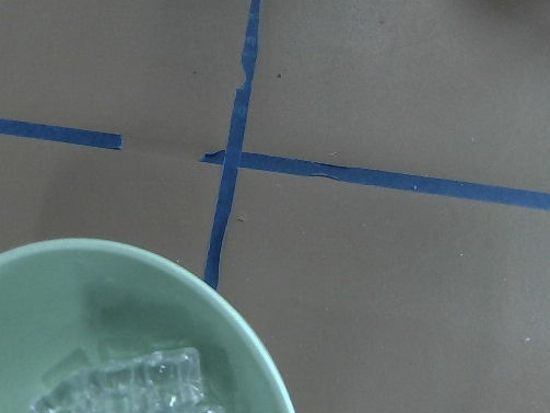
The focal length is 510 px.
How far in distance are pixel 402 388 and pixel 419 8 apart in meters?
0.235

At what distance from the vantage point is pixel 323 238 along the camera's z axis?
1.020ft

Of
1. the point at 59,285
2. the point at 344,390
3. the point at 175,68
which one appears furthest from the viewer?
the point at 175,68

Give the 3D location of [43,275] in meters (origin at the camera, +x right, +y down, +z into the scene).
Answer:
(-0.088, 0.026, 0.189)

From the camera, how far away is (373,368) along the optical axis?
0.993ft

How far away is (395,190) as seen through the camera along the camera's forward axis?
0.313 m

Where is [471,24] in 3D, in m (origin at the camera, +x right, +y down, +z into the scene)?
(0.125, -0.116, 0.323)

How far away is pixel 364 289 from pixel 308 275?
0.034 metres

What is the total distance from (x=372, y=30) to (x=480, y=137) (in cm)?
9.6

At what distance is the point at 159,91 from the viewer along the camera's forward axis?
0.323 m

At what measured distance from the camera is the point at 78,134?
12.63 inches

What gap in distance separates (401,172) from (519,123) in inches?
3.10

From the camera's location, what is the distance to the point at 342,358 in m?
0.303

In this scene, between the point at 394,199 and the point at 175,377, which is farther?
the point at 394,199

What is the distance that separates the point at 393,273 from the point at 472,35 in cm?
15.9

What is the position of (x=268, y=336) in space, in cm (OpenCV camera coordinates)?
(-0.4, 7.8, 30.5)

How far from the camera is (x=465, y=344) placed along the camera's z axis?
303 mm

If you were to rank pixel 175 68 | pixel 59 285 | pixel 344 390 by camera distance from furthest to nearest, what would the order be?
pixel 175 68 → pixel 344 390 → pixel 59 285

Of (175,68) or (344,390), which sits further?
(175,68)

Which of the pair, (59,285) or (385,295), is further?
(385,295)

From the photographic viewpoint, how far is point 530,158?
0.313 m

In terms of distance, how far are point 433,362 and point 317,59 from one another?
0.196 meters

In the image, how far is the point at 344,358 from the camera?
0.303 metres
